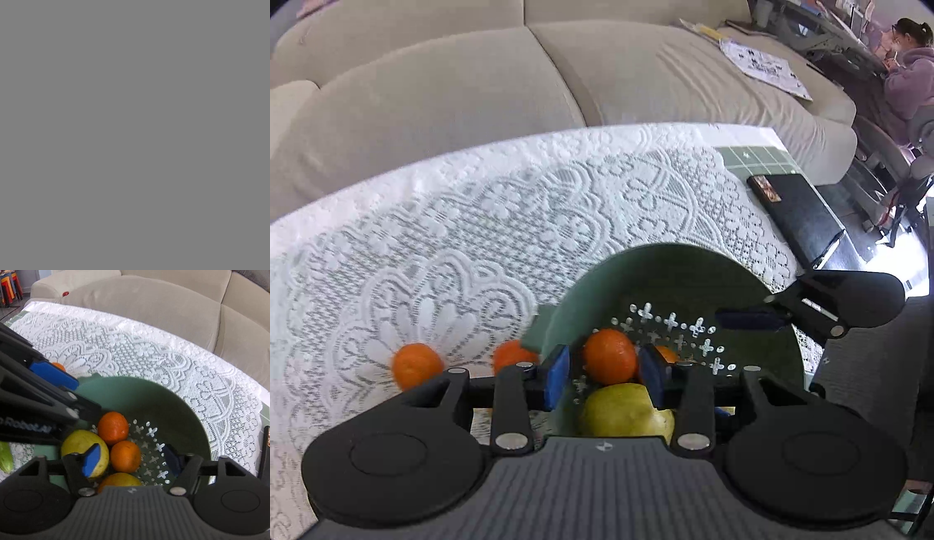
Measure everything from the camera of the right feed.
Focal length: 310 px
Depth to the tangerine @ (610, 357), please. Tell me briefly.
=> It's 22.7 centimetres away.
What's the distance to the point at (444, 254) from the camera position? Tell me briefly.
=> Around 29.7 centimetres.
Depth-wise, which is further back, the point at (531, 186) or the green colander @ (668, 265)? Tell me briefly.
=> The farther one is the point at (531, 186).
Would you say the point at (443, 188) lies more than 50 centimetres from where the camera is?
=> No
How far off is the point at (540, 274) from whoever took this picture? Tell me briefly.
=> I'd say 30.2 centimetres.
